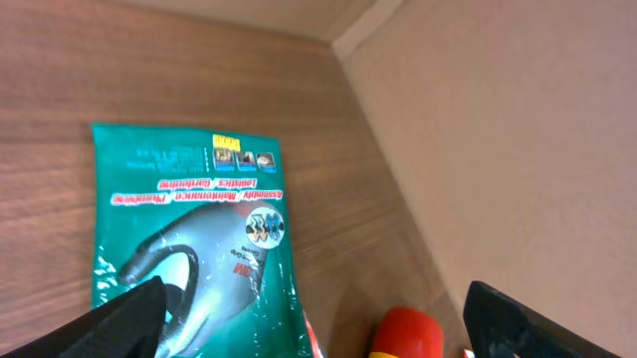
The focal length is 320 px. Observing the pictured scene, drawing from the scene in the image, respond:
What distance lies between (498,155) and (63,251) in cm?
41.3

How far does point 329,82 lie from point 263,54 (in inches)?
4.44

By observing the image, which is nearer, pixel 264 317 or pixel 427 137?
pixel 264 317

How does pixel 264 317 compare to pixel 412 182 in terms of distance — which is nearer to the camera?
pixel 264 317

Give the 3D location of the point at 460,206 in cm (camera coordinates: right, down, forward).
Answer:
(18.8, 3.7, 41.8)

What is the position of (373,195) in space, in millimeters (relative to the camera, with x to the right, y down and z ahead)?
(77, 23, 428)

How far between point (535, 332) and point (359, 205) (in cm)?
33.6

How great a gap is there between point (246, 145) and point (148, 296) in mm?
214

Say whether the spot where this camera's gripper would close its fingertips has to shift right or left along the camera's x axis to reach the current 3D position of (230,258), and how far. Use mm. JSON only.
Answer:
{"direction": "left", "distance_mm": 62}

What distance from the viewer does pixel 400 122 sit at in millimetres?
453

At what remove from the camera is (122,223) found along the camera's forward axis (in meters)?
0.211

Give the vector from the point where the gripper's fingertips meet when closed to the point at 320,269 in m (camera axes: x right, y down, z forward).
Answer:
(0.006, 0.057, 0.227)

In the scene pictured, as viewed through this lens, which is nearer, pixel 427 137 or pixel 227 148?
pixel 227 148

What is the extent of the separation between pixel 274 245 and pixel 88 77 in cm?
19.5

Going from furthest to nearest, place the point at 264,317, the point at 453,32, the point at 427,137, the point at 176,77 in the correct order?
1. the point at 427,137
2. the point at 453,32
3. the point at 176,77
4. the point at 264,317

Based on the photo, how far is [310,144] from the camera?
38.5 centimetres

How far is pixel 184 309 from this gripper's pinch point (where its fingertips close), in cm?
15.1

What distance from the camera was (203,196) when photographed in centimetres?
24.5

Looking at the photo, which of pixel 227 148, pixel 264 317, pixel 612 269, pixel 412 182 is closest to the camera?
pixel 264 317

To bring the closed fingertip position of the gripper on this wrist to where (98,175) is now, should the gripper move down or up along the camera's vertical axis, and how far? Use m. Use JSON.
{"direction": "up", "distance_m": 0.037}

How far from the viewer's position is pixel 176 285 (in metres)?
0.212

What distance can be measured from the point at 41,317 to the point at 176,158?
0.125 meters

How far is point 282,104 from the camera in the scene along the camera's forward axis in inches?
15.02

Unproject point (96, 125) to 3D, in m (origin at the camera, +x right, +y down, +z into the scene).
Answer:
(-0.157, -0.037, 0.229)

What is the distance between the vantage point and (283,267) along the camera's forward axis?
25.9cm

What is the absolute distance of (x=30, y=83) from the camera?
0.724 ft

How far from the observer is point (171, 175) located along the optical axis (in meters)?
0.240
